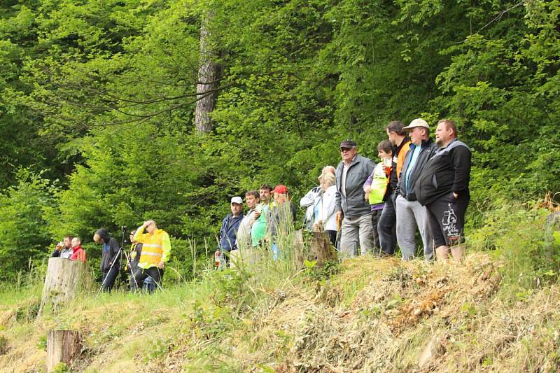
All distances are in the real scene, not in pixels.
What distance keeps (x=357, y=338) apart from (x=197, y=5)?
2350 cm

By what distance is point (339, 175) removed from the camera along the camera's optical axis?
800 inches

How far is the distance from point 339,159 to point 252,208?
29.0 feet

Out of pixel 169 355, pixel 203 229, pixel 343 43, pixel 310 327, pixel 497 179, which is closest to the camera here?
pixel 310 327

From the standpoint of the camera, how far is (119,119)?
4087 centimetres

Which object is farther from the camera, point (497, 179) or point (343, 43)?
point (343, 43)

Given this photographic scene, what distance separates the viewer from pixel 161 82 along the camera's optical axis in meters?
40.9

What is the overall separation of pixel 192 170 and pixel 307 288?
22307 millimetres

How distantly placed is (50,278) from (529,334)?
47.0 ft

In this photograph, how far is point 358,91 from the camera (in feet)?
102

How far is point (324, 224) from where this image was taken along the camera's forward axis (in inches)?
820

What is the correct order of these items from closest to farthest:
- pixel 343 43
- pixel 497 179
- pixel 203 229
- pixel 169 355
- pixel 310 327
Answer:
pixel 310 327, pixel 169 355, pixel 497 179, pixel 343 43, pixel 203 229

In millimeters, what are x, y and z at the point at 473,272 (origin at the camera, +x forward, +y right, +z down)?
(13211, 1602, 713)

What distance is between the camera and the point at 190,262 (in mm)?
35531

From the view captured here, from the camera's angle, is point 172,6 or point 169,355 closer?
point 169,355

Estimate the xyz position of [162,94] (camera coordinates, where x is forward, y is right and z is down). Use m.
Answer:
(41.19, -3.04, -2.37)

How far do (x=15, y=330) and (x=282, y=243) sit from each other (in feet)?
25.2

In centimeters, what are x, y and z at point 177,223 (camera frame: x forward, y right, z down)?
(3912, -251, 91)

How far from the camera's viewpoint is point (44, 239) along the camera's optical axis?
41.5 metres

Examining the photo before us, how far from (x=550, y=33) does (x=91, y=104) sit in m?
18.3

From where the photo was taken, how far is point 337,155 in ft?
105

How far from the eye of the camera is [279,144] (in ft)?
113

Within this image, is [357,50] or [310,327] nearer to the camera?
[310,327]
